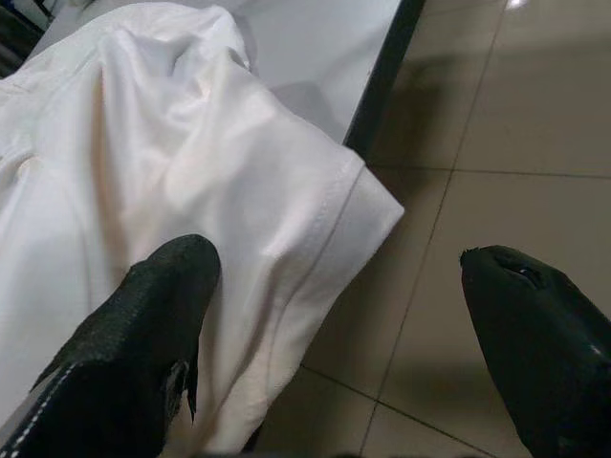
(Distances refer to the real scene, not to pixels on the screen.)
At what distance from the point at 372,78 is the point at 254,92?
4.9 cm

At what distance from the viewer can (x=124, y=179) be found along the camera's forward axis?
0.130 meters

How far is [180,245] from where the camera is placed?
0.090 metres

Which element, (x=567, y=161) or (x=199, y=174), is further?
(x=567, y=161)

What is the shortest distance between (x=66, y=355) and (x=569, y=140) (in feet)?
3.318

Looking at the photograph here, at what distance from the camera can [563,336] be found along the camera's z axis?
2.50 inches

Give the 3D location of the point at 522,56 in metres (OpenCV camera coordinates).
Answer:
(0.538, -0.427, 0.954)

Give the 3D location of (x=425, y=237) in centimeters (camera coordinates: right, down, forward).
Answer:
(27.0, 2.1, 87.4)

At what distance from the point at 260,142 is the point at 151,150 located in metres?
0.048

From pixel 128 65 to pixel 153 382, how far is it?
141mm

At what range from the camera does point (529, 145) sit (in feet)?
2.841

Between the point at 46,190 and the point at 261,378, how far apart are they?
89 millimetres

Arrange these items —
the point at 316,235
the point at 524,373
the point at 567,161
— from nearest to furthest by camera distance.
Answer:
the point at 524,373 → the point at 316,235 → the point at 567,161

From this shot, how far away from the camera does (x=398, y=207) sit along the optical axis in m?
0.101

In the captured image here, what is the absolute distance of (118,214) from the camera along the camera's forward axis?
12.2 cm

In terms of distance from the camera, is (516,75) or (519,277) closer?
(519,277)

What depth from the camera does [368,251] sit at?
0.336ft

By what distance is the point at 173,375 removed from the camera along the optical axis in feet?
0.228

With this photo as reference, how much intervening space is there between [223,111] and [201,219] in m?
0.038

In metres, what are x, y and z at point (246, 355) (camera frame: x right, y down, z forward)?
(-0.017, 0.035, 0.108)

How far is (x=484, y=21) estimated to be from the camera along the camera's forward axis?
3.480 feet

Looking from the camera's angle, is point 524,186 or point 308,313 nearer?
point 308,313

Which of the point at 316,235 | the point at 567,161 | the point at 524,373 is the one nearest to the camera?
the point at 524,373
